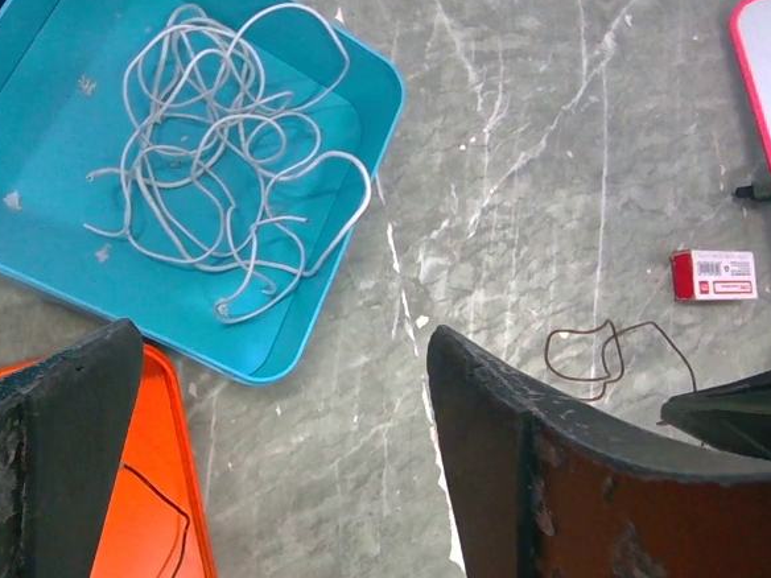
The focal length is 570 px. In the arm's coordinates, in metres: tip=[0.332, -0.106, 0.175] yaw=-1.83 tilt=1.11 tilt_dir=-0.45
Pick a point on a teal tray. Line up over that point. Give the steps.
Teal tray: pixel (13, 136)
Where the gripper would land: (186, 351)
Gap right in the image ≈ -0.091 m
Gap up in the image ≈ 0.103 m
Image right, in the arm's axes = (cos(yaw), sin(yaw)) = (cos(-1.83), sin(-1.83)) = (-0.256, -0.967)
Image up, in the arm's axes = (-sin(yaw), cos(yaw)) = (0.967, -0.256)
Move = gap right × image right + gap up × image up = -0.091 × (-0.256, -0.967) + 0.103 × (0.967, -0.256) = (0.123, 0.062) m
Goal = tip + move = (0.332, -0.106) + (0.123, 0.062) = (0.455, -0.044) m
Length of the move = √(0.123² + 0.062²) = 0.138 m
Already lined up (within 0.02 m)? 0.138 ≥ 0.02, so no
